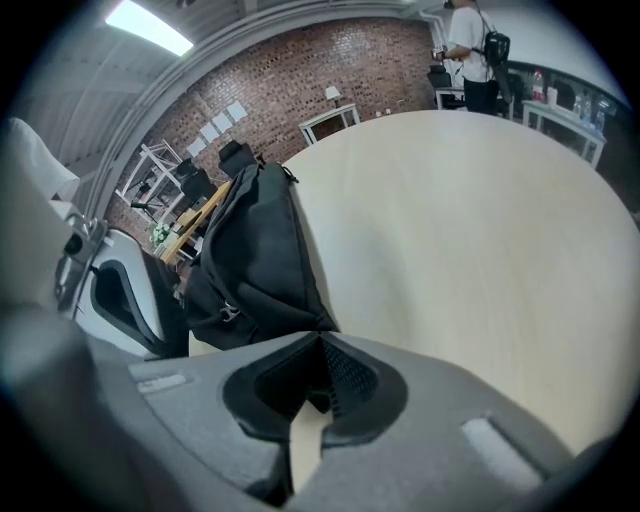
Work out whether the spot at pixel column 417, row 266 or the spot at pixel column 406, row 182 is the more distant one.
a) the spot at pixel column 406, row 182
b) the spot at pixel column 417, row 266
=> a
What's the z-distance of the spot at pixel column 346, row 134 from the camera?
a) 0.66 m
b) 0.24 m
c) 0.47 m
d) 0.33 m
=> c
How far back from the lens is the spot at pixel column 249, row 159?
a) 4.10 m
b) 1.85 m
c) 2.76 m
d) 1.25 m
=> b
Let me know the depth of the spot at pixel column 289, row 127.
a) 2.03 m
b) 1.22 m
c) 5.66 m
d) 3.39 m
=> a
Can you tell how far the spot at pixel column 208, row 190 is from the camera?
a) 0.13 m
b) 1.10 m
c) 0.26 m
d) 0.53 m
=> b
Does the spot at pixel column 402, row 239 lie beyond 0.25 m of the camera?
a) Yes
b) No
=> b
